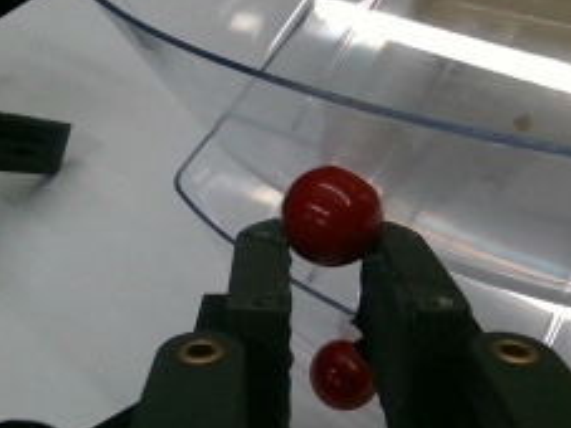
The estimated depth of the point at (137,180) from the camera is 0.24 meters.
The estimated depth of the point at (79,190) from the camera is 0.24 meters.
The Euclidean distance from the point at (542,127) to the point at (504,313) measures 0.09 meters.
